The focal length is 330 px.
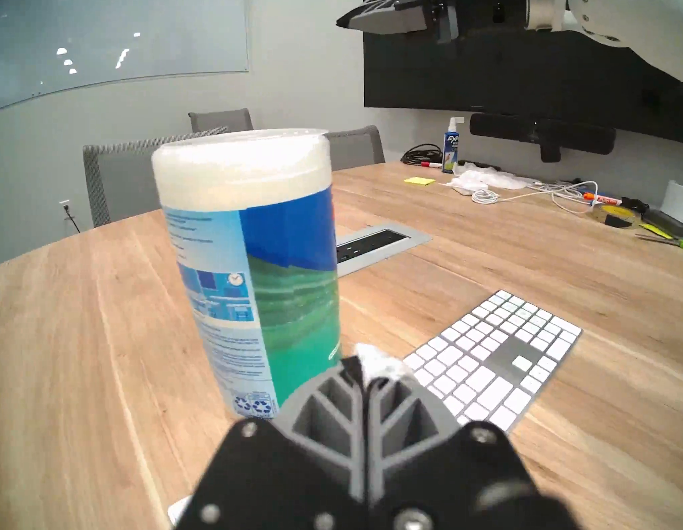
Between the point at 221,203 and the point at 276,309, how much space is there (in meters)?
0.070

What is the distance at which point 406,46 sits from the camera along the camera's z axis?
47.28 inches

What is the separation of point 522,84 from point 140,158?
118.9 cm

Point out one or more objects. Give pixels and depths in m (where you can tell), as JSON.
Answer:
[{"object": "thin white disinfecting wipe", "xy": [383, 360]}, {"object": "white keyboard", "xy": [493, 356], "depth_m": 0.308}, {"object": "blue-green wipe canister", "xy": [255, 263], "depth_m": 0.181}]

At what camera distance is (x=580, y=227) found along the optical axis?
642mm

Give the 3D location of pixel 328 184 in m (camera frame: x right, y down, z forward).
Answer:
(-0.008, -0.050, 0.201)

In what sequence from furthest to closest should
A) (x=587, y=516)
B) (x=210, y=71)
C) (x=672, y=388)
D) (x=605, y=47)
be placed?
1. (x=210, y=71)
2. (x=605, y=47)
3. (x=672, y=388)
4. (x=587, y=516)

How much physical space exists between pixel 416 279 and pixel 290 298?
29.9 cm

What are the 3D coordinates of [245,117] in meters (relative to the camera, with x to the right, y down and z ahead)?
(-0.750, -1.143, 2.508)

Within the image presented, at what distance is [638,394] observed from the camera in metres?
0.249

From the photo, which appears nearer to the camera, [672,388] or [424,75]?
[672,388]

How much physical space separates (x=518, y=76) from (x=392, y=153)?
76.1 centimetres

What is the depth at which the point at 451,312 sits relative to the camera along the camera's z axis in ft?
1.276

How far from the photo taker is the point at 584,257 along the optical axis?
0.512m

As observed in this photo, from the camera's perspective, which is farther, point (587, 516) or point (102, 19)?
point (102, 19)

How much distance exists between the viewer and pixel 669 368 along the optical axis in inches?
10.61

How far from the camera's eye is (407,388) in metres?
0.097

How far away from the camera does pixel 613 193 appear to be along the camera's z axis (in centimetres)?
89.7
